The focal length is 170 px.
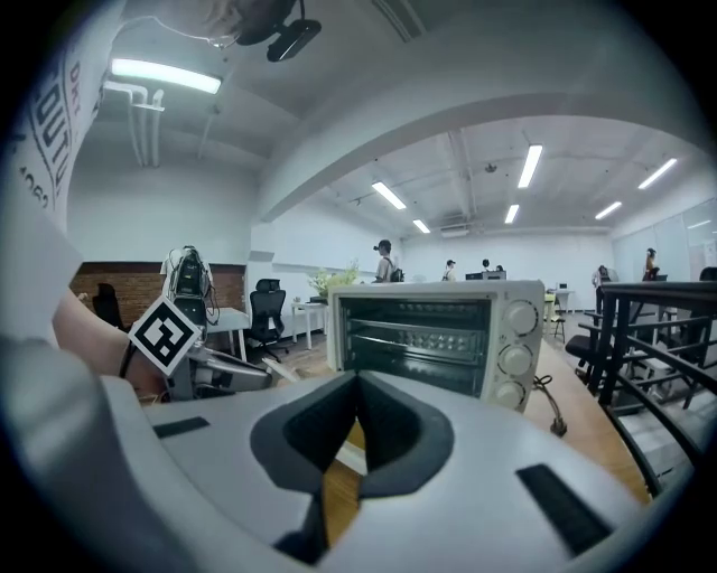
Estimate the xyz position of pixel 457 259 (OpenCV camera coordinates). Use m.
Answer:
(3.196, -0.912, 5.198)

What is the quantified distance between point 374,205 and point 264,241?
3.126m

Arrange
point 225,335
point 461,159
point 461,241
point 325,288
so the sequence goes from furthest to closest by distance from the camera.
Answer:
point 461,241
point 461,159
point 225,335
point 325,288

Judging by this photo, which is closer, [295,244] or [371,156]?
[371,156]

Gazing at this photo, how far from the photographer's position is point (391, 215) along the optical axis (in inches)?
199.01

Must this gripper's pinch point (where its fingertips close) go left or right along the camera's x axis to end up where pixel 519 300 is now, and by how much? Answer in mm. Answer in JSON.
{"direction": "right", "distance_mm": 221}

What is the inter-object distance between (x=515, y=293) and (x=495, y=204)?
19.850ft

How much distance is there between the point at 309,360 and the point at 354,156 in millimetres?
2531

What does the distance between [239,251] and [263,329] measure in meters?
1.345

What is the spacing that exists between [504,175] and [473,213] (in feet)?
6.337

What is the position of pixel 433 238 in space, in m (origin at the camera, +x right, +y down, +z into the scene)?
(2.472, -1.662, 5.555)

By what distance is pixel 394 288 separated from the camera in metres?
0.305

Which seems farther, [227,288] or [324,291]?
[227,288]

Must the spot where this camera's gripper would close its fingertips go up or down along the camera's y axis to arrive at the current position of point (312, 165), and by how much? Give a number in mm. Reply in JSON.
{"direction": "up", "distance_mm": 1327}

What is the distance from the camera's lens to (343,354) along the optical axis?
1.346 feet

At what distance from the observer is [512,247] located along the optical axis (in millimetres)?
4203

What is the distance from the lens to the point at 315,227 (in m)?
3.408

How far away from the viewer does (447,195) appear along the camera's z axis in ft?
12.886

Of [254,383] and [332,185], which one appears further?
[332,185]

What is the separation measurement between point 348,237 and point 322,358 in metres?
2.979

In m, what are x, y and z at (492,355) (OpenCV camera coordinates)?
(0.197, 0.105, 0.208)

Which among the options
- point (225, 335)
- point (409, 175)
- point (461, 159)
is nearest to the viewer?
point (225, 335)

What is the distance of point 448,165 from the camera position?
2731 millimetres

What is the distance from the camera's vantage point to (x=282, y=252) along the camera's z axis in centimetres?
289.3

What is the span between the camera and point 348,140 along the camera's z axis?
1.214m

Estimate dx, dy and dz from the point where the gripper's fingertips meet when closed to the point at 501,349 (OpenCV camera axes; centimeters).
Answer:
(20.9, 4.0, 8.9)

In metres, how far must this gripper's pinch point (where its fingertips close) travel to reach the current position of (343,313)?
0.304
